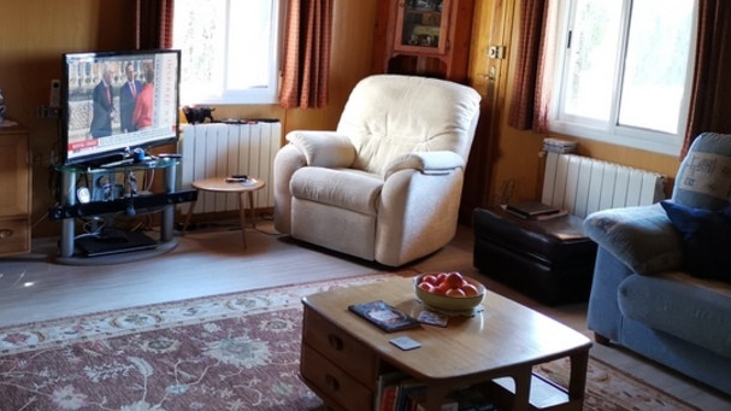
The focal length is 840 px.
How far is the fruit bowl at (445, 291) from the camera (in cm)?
314.1
